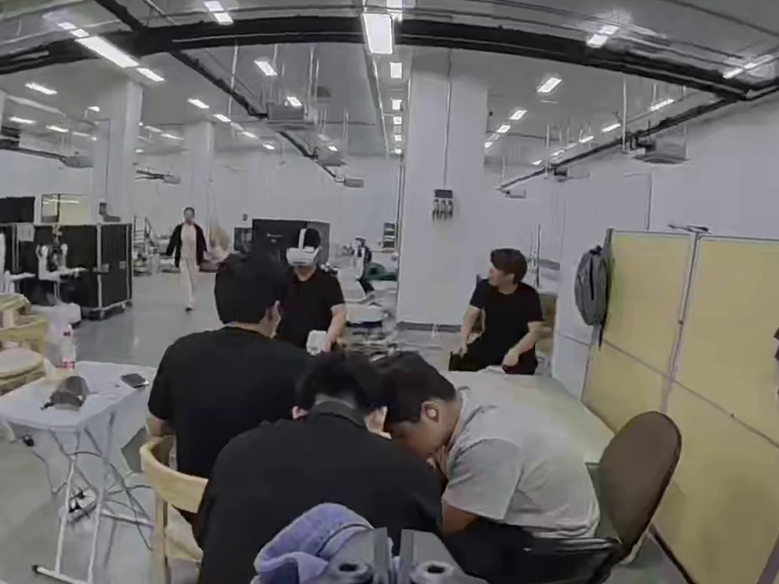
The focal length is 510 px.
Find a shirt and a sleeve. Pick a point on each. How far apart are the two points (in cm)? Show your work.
Shirt: pixel (228, 381), depth ≈ 114.4 cm
Sleeve: pixel (486, 471), depth ≈ 114.1 cm
Gap in the image plane ≈ 63.8 cm
Depth gap = 114.4 - 114.1 = 0.3 cm
Total distance = sqrt(gap in the image plane^2 + depth gap^2) = sqrt(63.8^2 + 0.3^2) = 63.8 cm
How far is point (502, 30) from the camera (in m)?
5.327
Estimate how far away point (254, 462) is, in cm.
79.2
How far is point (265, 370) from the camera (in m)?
1.182
